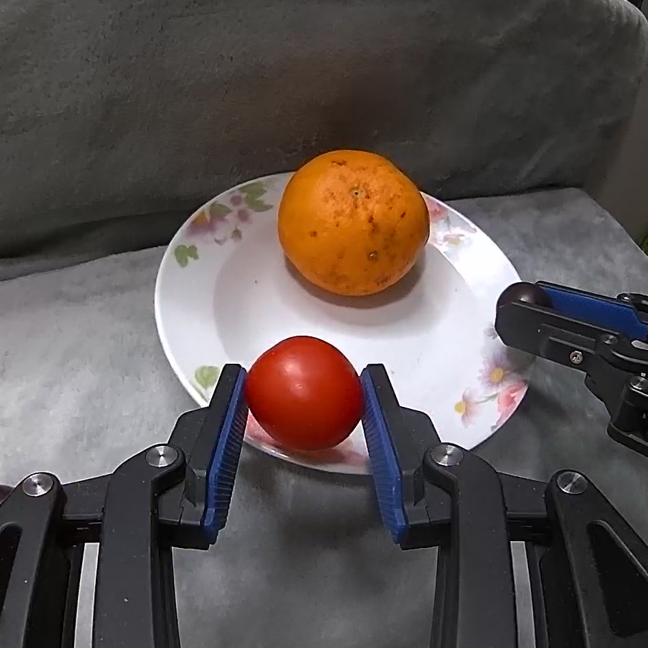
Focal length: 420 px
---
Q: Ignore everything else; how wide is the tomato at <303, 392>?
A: about 3.0 centimeters
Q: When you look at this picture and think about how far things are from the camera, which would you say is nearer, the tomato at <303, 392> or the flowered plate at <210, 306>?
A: the tomato
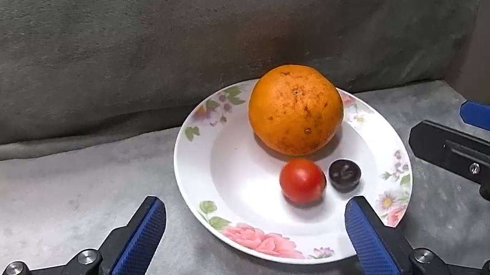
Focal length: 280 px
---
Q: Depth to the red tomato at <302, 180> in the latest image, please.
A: about 17.9 centimeters
